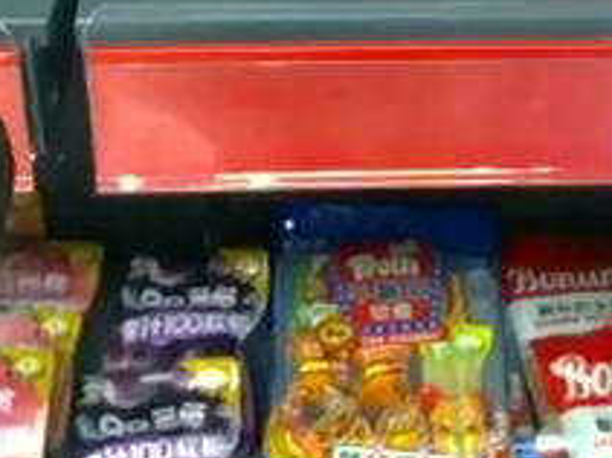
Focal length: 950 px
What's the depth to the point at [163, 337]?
approximately 659mm
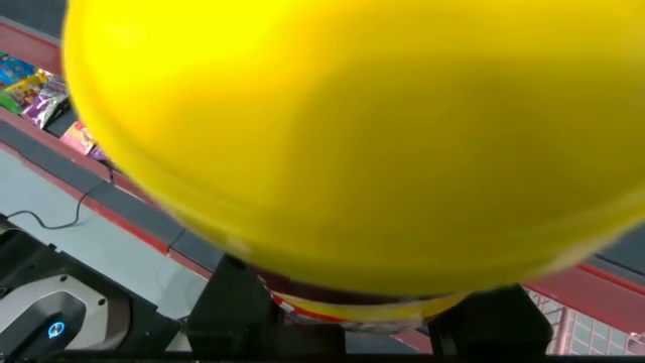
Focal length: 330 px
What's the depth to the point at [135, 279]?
approximately 1176mm
